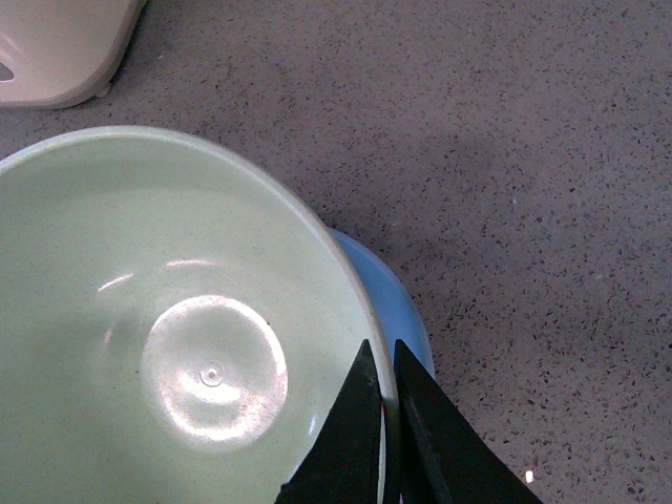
Query: Estimate the camera's range to the spot at pixel (462,440).
Result: 6.8 cm.
Query: Now find how far the spot at pixel (132,463) is from the spot at pixel (391,444).
Result: 10.0 cm.
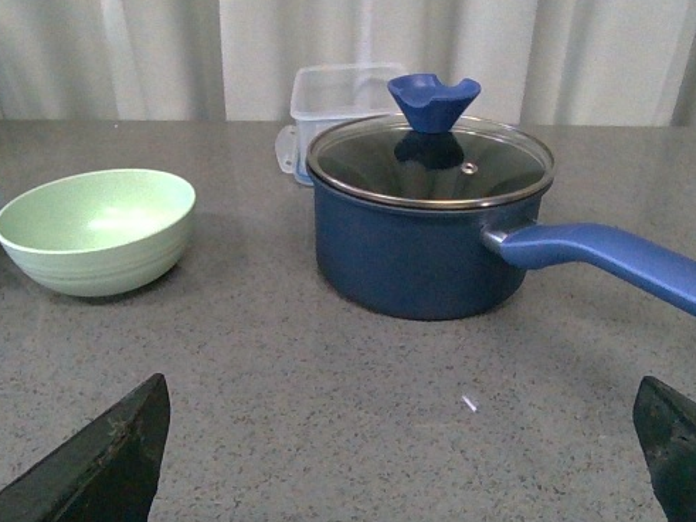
Query: Estimate the camera's range to the spot at pixel (390,317).
Result: 38.1 cm.
Query: Now find how far the spot at pixel (253,284) is from the spot at pixel (109,492).
Result: 33.9 cm.
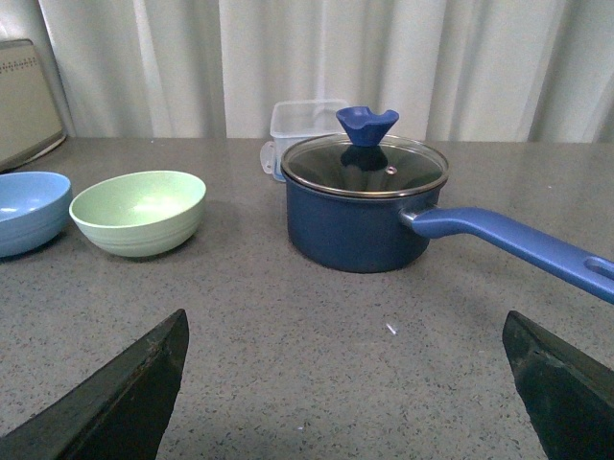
Query: Estimate the camera's range to the spot at pixel (356,276).
Result: 37.3 cm.
Query: Now find how far the spot at pixel (339,257) is from the spot at pixel (452,34).
Result: 52.9 cm.
